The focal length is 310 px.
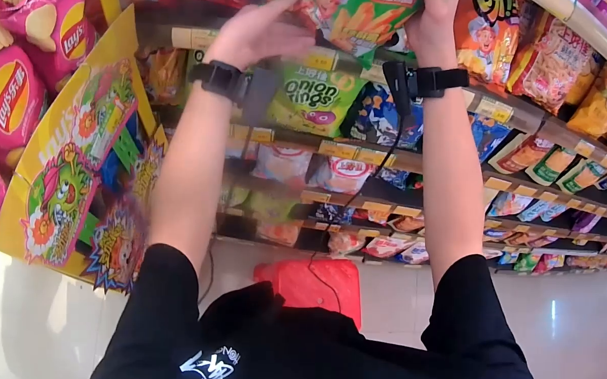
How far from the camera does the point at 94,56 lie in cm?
28.1

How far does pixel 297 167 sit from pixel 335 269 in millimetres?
391

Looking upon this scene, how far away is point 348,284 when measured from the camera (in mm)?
1005

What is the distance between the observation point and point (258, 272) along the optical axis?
4.750ft

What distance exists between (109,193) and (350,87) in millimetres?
443

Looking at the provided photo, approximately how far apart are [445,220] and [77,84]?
0.445 m

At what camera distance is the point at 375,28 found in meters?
0.318

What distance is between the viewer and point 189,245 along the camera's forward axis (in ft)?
1.006

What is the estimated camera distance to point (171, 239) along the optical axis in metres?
0.299

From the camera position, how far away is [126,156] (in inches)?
17.28

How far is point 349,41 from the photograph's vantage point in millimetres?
351

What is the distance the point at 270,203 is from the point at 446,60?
0.822m

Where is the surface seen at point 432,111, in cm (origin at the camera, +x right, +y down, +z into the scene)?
(15.1, -8.8, 33.4)

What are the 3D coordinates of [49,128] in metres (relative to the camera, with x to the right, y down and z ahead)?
(-0.268, -0.061, 0.246)

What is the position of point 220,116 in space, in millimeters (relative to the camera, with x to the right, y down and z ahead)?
(-90, -79, 325)

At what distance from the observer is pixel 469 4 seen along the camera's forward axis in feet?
1.267
